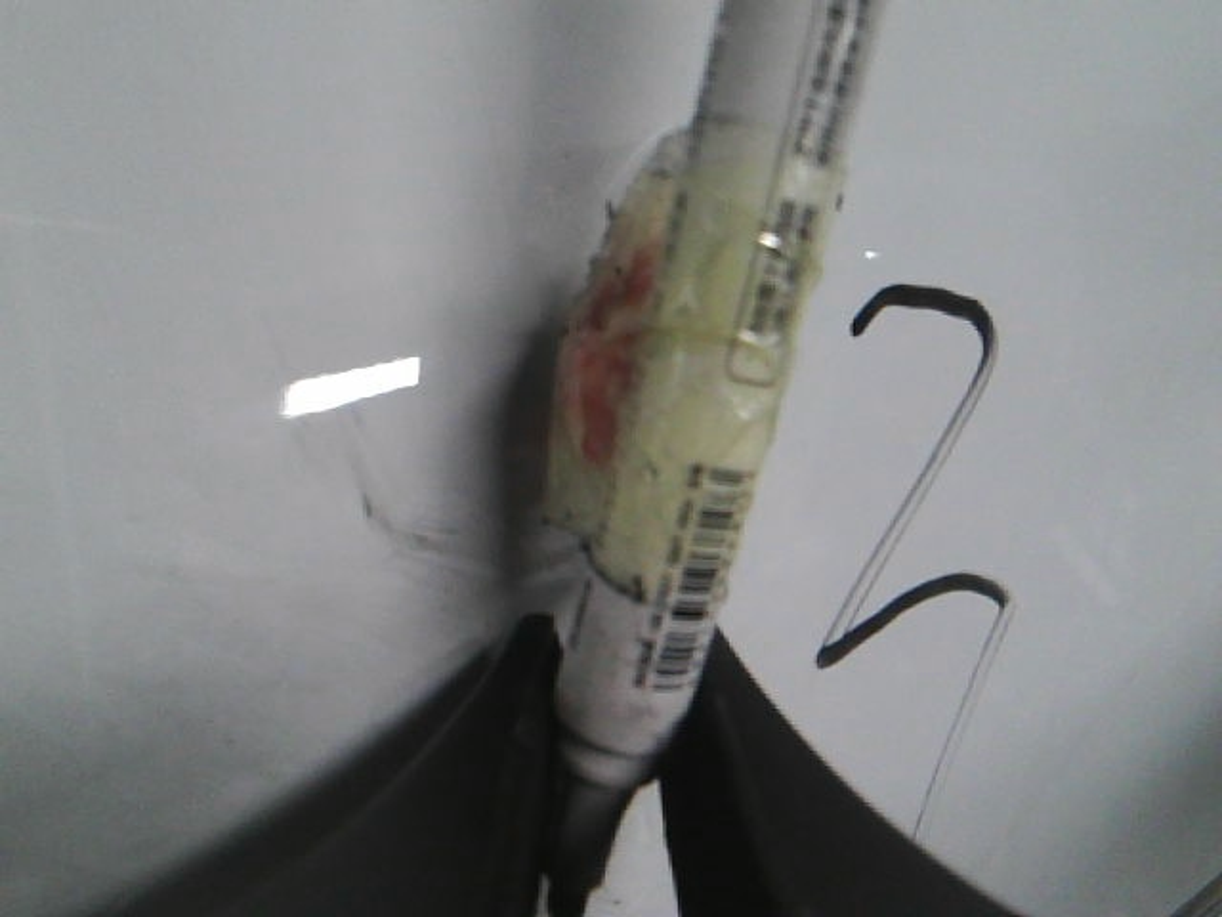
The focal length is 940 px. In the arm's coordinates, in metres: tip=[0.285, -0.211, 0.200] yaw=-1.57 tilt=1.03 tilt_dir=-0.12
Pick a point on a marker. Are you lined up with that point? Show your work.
Marker: pixel (695, 440)
Where the gripper would land if it went straight down: (608, 688)
Error right in the image ≈ -0.003 m
Error up in the image ≈ 0.003 m
Image right, in the arm's axes = (cos(yaw), sin(yaw)) = (cos(-1.57), sin(-1.57)) = (0.001, -1.000)
Image up, in the arm's axes = (-sin(yaw), cos(yaw)) = (1.000, 0.001)
Move = error right × image right + error up × image up = -0.003 × (0.001, -1.000) + 0.003 × (1.000, 0.001) = (0.003, 0.003) m
Goal = tip + move = (0.285, -0.211) + (0.003, 0.003) = (0.288, -0.208) m
Length of the move = √(0.003² + 0.003²) = 0.004 m
Lined up (within 0.02 m)? 0.004 < 0.02, so yes
